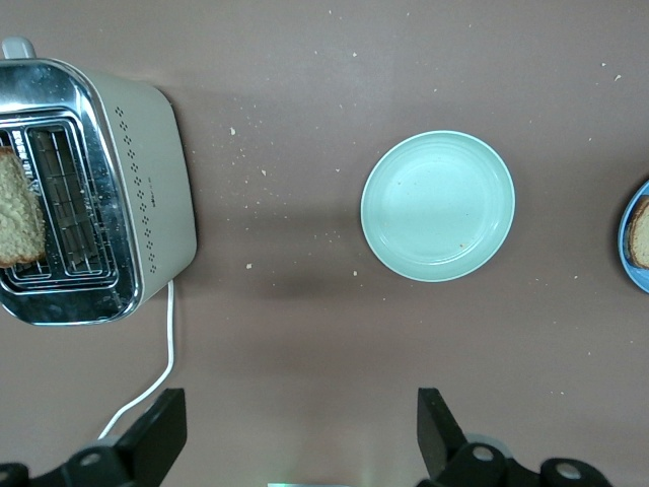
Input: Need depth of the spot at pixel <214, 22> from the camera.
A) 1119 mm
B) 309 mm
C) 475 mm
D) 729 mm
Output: C)
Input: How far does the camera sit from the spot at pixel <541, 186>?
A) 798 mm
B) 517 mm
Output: B)
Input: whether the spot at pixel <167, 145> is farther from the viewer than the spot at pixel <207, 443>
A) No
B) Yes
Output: A)
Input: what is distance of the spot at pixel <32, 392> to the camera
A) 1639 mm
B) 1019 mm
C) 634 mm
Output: C)
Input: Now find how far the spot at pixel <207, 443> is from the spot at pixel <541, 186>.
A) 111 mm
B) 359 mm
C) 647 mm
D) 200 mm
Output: C)
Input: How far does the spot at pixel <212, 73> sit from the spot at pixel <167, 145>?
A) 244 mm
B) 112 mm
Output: B)
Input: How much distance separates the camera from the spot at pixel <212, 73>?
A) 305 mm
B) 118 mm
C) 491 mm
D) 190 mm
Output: C)
